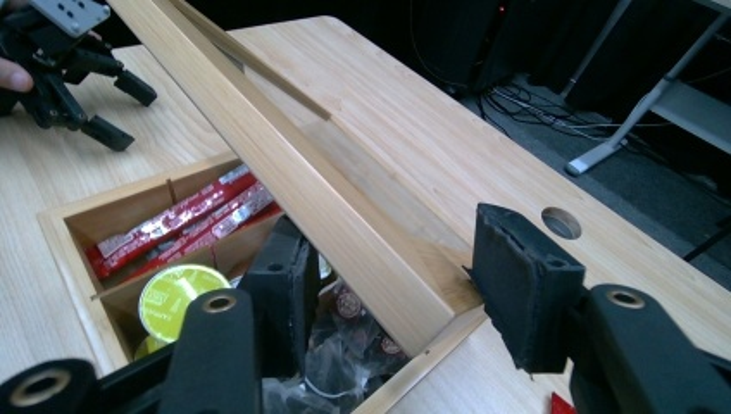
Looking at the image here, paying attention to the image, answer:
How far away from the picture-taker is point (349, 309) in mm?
235

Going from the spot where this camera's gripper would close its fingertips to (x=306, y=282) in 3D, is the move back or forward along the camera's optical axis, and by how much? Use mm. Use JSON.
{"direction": "back", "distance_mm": 35}

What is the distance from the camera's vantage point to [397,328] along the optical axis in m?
0.074

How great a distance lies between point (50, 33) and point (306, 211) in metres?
0.375

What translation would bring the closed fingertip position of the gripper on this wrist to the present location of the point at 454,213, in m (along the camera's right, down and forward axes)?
(0.091, 0.000, 0.308)

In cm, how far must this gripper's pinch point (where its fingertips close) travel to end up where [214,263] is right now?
19.2

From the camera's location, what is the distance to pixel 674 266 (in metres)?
0.432

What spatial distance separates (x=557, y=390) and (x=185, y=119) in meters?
0.465

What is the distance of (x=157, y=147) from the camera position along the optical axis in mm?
399

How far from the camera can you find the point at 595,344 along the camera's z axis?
0.060 metres

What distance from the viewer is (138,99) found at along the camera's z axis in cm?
43.1

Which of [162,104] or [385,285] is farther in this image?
[162,104]

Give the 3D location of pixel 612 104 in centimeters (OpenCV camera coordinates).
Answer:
(127.7, -52.8, 191.6)

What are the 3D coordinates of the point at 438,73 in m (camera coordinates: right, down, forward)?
(0.342, -0.618, 1.733)

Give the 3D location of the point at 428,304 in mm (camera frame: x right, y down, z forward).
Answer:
(12, 19, 72)

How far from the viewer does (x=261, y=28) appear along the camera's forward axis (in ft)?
2.031

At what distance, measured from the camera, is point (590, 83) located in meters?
1.897

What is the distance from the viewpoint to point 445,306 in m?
0.071

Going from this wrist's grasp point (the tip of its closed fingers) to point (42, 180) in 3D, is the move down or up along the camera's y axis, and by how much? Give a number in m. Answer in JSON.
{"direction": "up", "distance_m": 0.031}

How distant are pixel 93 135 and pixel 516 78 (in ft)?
7.220

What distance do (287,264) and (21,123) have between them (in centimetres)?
47.4

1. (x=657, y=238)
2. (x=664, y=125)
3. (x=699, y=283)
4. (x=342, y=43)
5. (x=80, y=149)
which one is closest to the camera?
(x=80, y=149)

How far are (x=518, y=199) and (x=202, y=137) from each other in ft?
1.241

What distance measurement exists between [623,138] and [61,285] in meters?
2.091

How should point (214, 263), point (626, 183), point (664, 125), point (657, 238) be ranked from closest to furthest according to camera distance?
point (214, 263)
point (657, 238)
point (626, 183)
point (664, 125)

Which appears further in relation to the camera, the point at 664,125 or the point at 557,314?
the point at 664,125

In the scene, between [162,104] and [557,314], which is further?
[162,104]
